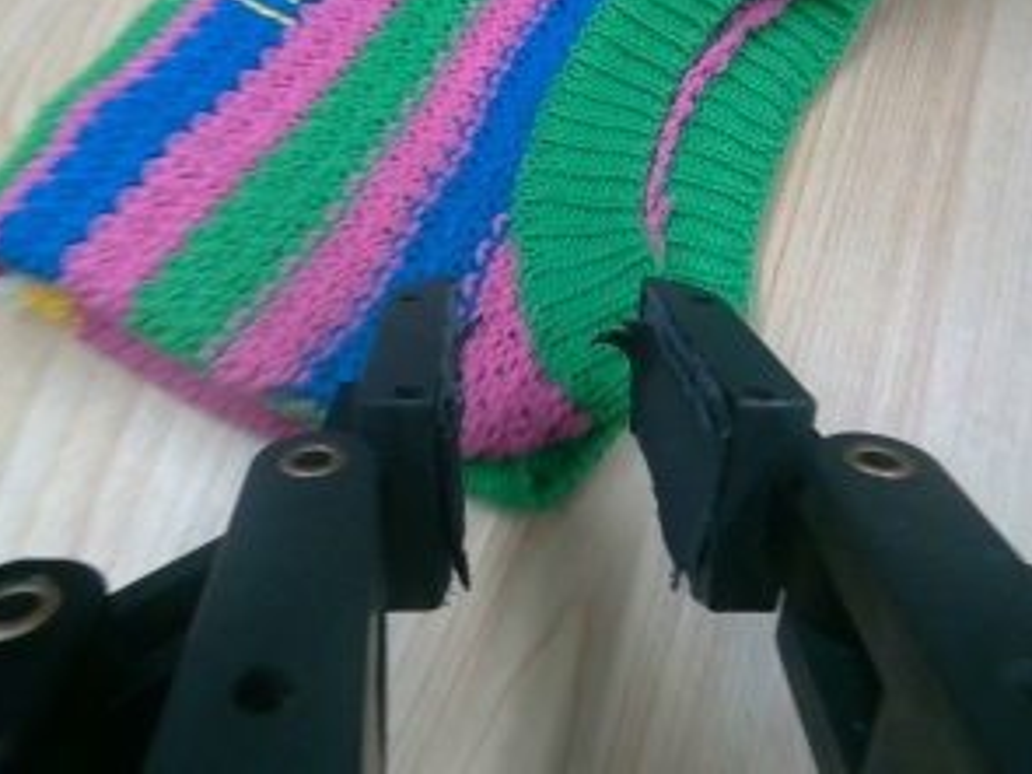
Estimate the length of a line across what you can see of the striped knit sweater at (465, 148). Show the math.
Actual span ~ 13.5 cm
Opposite edges: (143, 14), (750, 267)
Span in the image = sqrt((750 - 143)**2 + (267 - 14)**2) = 658 px
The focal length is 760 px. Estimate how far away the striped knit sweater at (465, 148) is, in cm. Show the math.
Distance from the camera = focal length * actual span / span in the image = 760 * 13.5 / 658 = 15.6 cm
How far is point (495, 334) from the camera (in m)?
0.117
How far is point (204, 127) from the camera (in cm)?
14.8
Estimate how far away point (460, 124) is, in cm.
14.4
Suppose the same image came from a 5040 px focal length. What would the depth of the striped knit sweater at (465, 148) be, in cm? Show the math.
Distance from the camera = focal length * actual span / span in the image = 5040 * 13.5 / 658 = 103.4 cm
